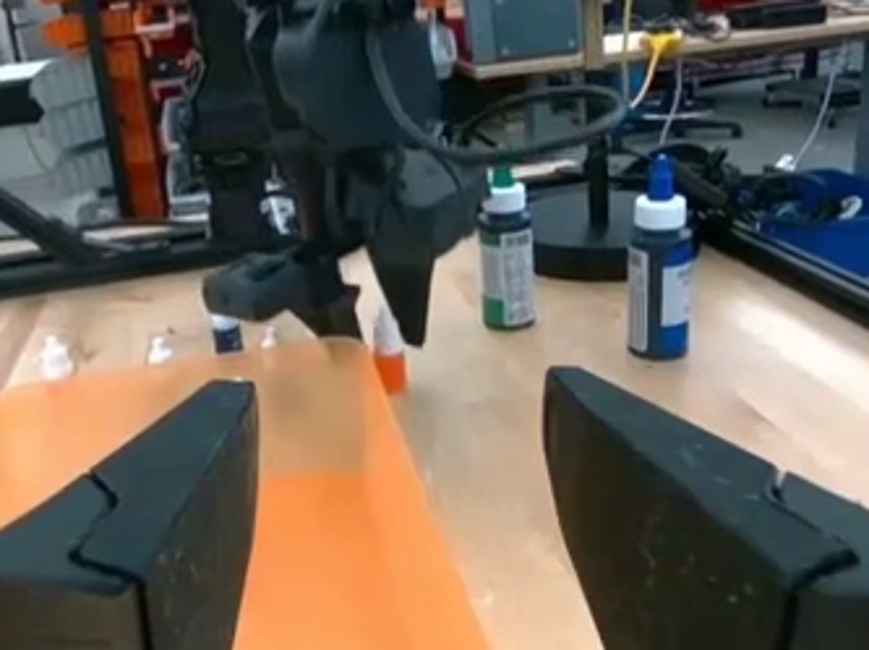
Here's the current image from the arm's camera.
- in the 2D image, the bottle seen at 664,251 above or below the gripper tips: Above
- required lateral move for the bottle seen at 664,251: Right
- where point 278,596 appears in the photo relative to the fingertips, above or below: Below
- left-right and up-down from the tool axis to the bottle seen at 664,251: 18.3 centimetres right and 11.3 centimetres down
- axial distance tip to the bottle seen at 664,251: 35.3 centimetres
